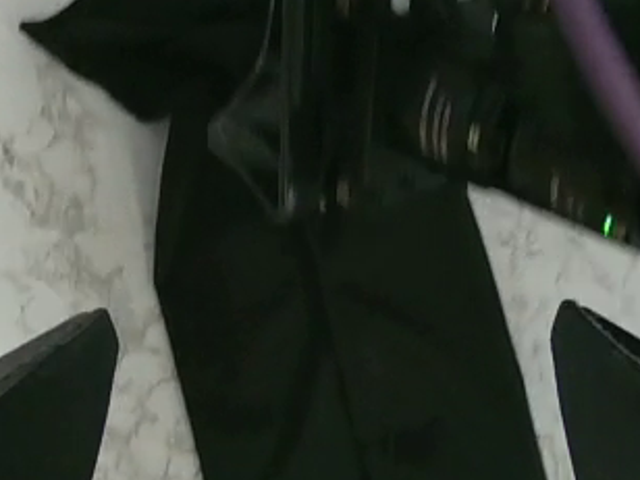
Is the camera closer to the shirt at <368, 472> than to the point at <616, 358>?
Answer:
No
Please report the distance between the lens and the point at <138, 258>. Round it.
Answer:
43 cm
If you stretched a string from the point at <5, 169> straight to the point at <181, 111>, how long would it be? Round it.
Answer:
9 cm
